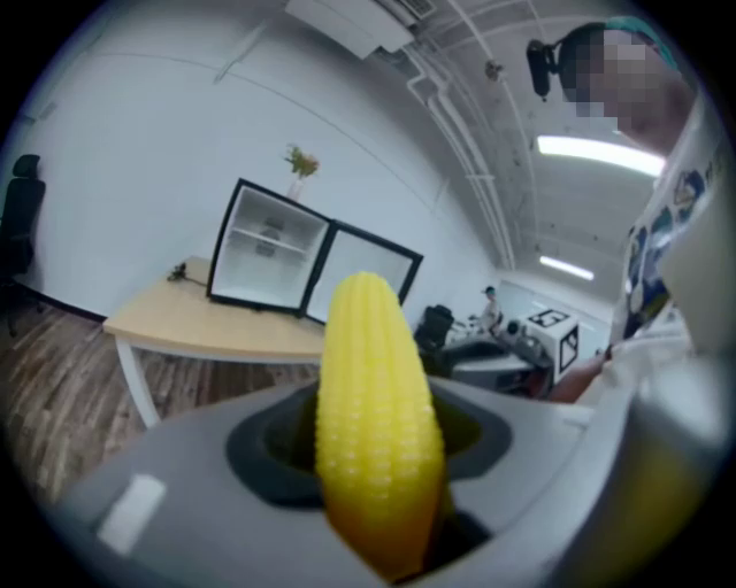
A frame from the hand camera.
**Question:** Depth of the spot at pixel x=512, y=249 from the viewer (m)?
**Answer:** 3.221 m

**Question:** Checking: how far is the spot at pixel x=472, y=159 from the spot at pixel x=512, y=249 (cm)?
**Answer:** 266.1 cm

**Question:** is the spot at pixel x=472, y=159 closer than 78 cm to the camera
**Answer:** No

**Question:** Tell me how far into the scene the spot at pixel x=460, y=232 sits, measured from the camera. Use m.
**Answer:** 2.670 m

